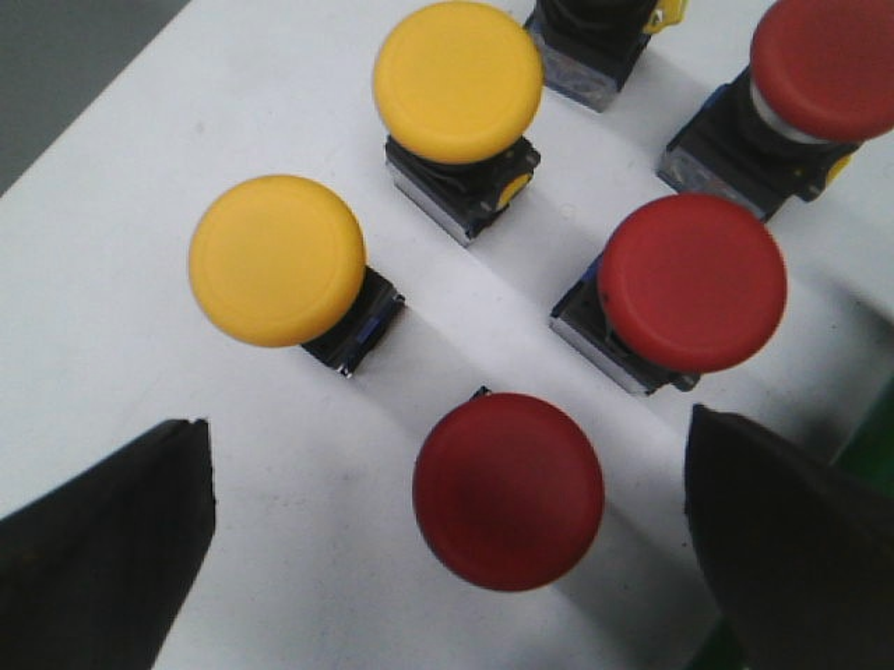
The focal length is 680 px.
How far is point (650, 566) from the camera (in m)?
0.202
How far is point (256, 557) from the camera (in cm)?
20.6
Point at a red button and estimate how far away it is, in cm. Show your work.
Location: (507, 480)
Edges: (508, 394), (508, 589)
Apparent span = 589 - 394 = 195 px
True span ~ 3.7 cm
Distance = focal length * true span / apparent span = 680 * 3.7 / 195 = 12.9 cm
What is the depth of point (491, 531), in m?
0.134
